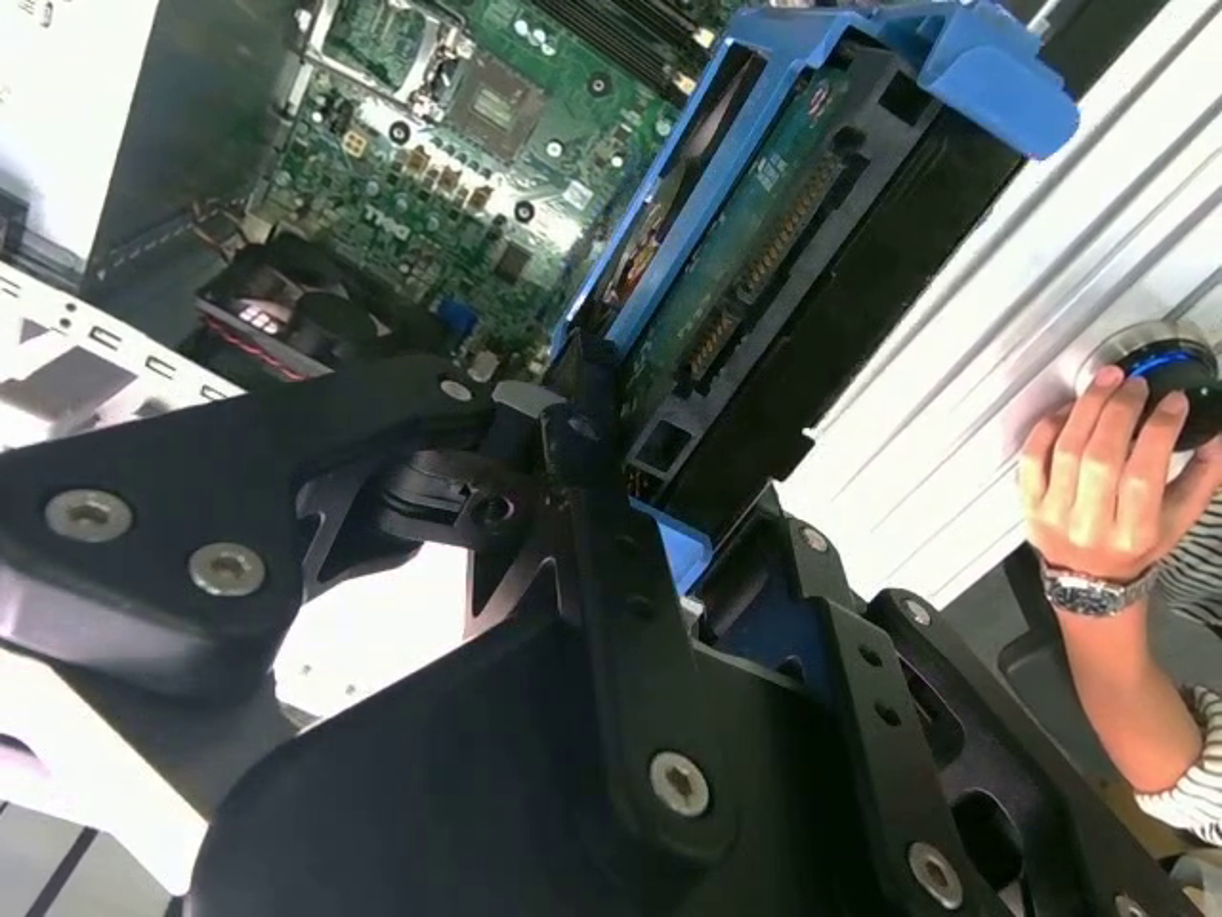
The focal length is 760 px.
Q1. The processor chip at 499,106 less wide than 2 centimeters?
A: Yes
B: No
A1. B

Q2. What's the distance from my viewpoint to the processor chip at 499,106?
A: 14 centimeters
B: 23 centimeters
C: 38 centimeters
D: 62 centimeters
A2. C

